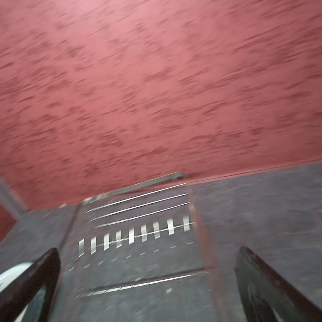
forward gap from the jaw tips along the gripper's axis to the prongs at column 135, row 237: 11.1 inches.
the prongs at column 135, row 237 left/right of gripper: Left.
